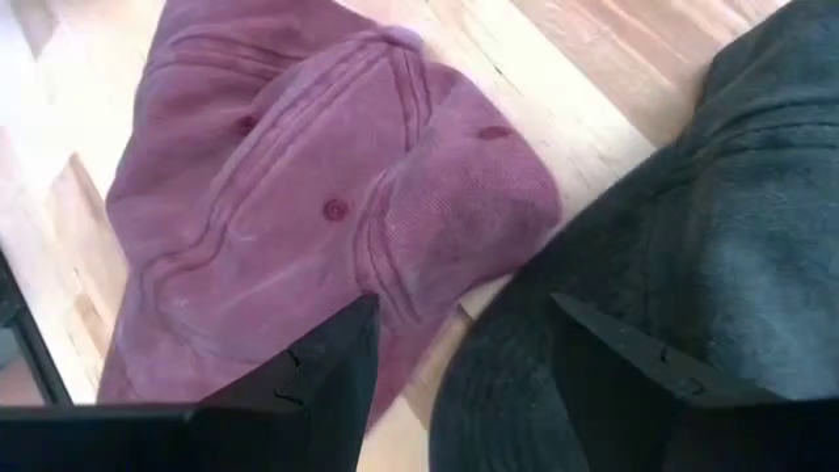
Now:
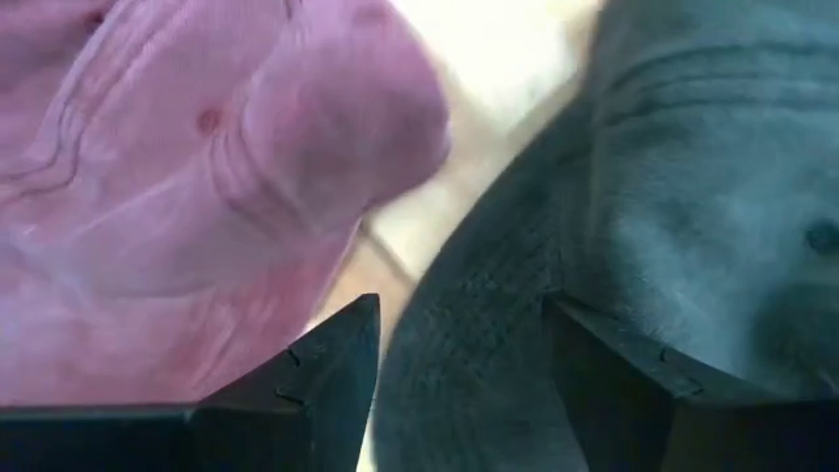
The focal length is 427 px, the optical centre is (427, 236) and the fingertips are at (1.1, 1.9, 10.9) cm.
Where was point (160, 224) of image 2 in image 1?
[300, 304]
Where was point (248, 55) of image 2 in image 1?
[369, 152]
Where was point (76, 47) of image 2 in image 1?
[229, 145]
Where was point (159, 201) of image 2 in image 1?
[293, 281]
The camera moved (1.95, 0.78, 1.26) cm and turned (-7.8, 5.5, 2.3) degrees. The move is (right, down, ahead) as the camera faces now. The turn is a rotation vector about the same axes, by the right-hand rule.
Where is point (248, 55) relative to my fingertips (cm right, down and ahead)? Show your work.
In image 1: (369, 152)
Lens distortion: small
With the camera's turn undone = (369, 152) rotated by (7.8, -5.5, -2.3) degrees = (319, 91)
Parallax in x = 319 - 248 = 71 px
Pixels from centre = 319 - 427 = -108 px
Depth = (focal length × move right - pixels from centre × move ahead) / parallax = (427 × 1.95 - (-108) × 1.26) / 71 = (832.65 - (-136.08)) / 71 = 968.73 / 71 = 13.6 cm
Right of the camera = (x - centre x) × depth / focal length = (248 - 427) × 13.6 / 427 = -5.7 cm
Down from the camera = (y - centre y) × depth / focal length = (55 - 236) × 13.6 / 427 = -5.8 cm
Offset = (right, down, depth) - fingertips = (-5.7, -5.8, 13.6) - (1.1, 1.9, 10.9) = (-6.8, -7.7, 2.7) cm
Between the fingers? no
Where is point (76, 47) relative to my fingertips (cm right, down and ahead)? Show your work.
In image 1: (229, 145)
Lens distortion: small
With the camera's turn undone = (229, 145) rotated by (7.8, -5.5, -2.3) degrees = (162, 85)
Parallax in x = 162 - 76 = 86 px
Pixels from centre = 162 - 427 = -265 px
Depth = (focal length × move right - pixels from centre × move ahead) / parallax = (427 × 1.95 - (-265) × 1.26) / 86 = (832.65 - (-333.9)) / 86 = 1166.55 / 86 = 13.6 cm
Right of the camera = (x - centre x) × depth / focal length = (76 - 427) × 13.6 / 427 = -11.2 cm
Down from the camera = (y - centre y) × depth / focal length = (47 - 236) × 13.6 / 427 = -6.0 cm
Offset = (right, down, depth) - fingertips = (-11.2, -6.0, 13.6) - (1.1, 1.9, 10.9) = (-12.3, -7.9, 2.7) cm
Between the fingers? no
